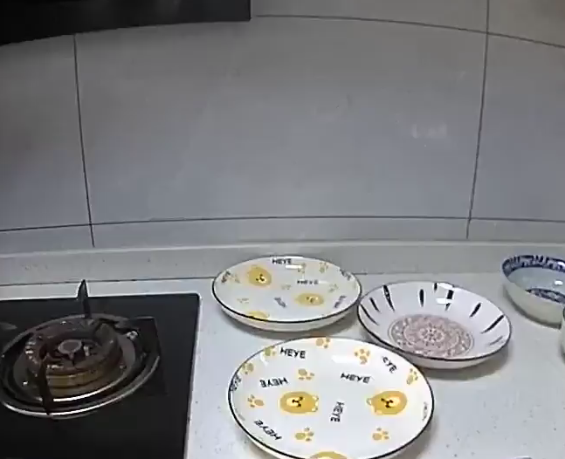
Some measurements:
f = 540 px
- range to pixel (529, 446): 18 in
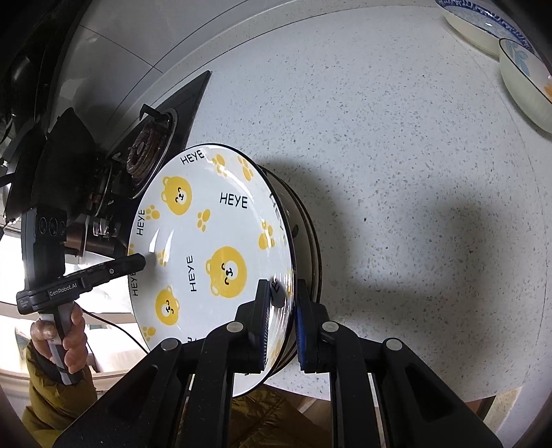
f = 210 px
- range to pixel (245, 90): 10 in
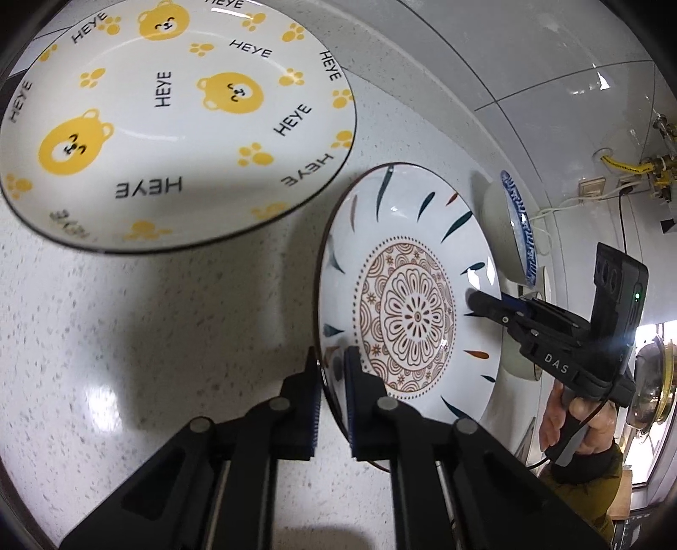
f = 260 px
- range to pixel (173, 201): 4 in
